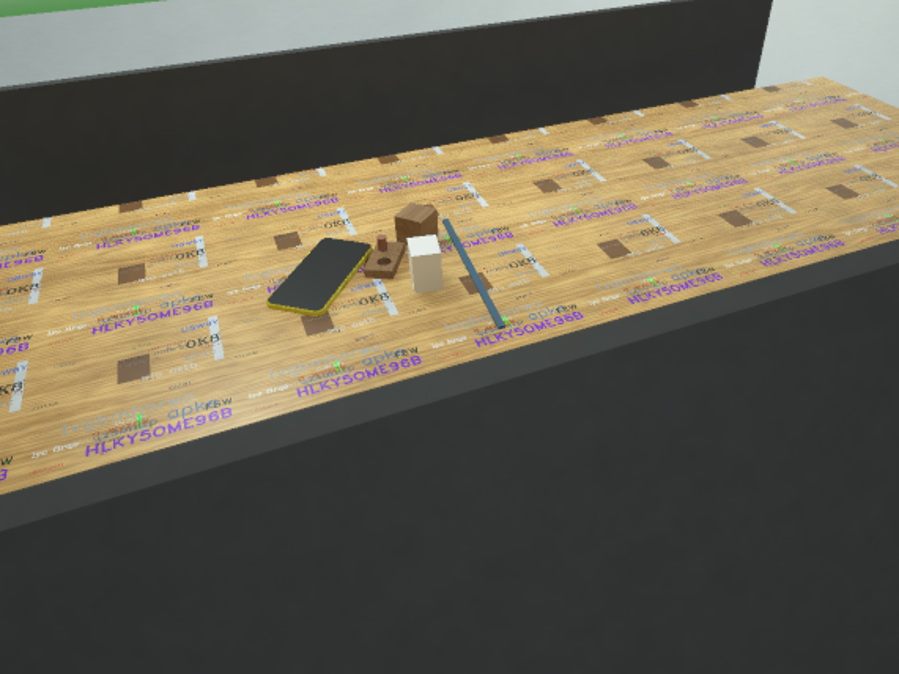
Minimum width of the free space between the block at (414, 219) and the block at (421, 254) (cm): 5 cm
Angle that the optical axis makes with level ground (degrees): 39 deg
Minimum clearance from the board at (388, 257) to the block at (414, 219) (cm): 1 cm
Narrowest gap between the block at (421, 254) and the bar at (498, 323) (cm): 4 cm
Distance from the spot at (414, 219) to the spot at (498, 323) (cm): 21 cm
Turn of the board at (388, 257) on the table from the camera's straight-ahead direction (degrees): 12 deg
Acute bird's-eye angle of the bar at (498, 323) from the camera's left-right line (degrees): 75 deg
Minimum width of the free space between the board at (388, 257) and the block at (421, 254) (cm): 2 cm
